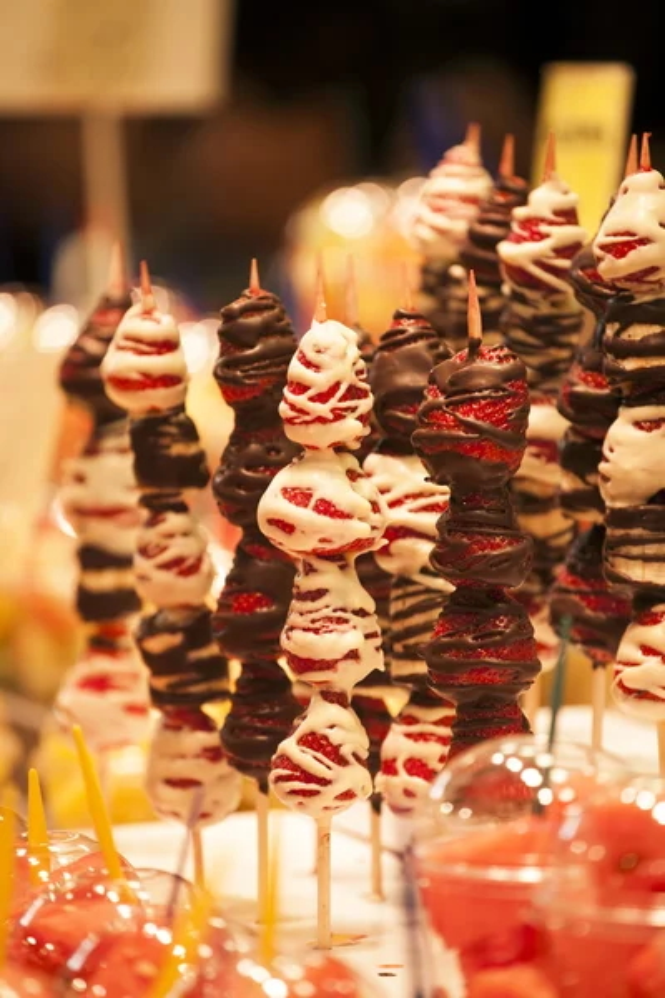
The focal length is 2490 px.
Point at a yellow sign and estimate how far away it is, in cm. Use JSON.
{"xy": [586, 130], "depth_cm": 120.3}
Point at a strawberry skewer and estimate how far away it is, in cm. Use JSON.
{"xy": [325, 581], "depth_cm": 85.2}
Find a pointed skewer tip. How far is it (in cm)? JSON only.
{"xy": [474, 316], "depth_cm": 81.6}
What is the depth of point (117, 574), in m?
1.047
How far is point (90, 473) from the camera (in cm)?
103.2
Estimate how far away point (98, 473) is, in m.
1.031
